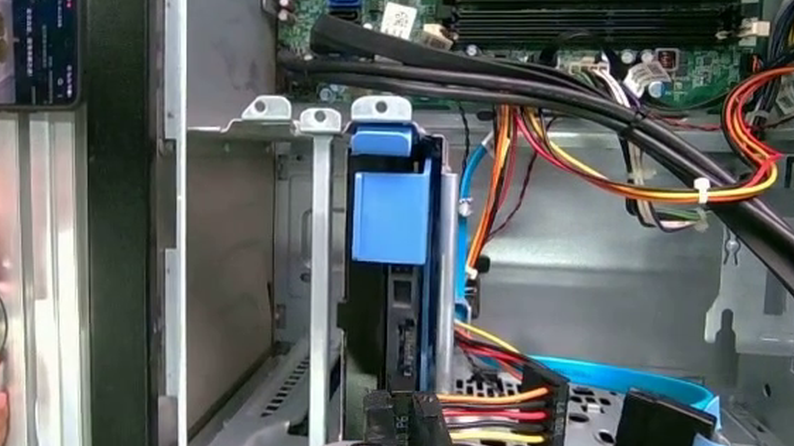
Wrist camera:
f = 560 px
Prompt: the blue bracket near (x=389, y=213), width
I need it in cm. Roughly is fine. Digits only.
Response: 2

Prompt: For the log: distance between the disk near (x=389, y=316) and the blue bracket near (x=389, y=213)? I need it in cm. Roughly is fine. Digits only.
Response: 3

